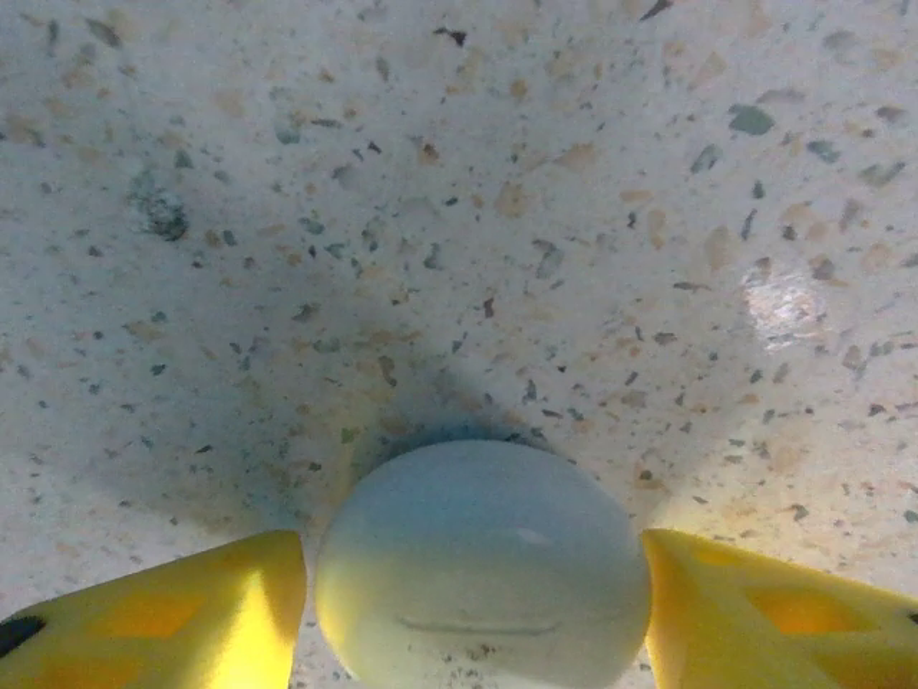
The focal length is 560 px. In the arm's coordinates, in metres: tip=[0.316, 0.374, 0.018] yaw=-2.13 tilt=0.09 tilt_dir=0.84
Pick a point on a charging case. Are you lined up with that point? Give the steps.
Charging case: at (481, 567)
Where the gripper would land: (469, 559)
Error right in the image ≈ 0.003 m
Error up in the image ≈ 0.016 m
Image right, in the arm's axes = (cos(yaw), sin(yaw)) = (cos(-2.13), sin(-2.13)) = (-0.531, -0.848)
Image up, in the arm's axes = (-sin(yaw), cos(yaw)) = (0.848, -0.531)
Move = error right · image right + error up · image up = 0.003 · (-0.531, -0.848) + 0.016 · (0.848, -0.531) = (0.012, -0.011) m
Goal = tip + move = (0.316, 0.374) + (0.012, -0.011) = (0.328, 0.363) m
Length of the move = √(0.012² + (-0.011)²) = 0.016 m
Lined up (within 0.02 m)? 0.016 < 0.02, so yes
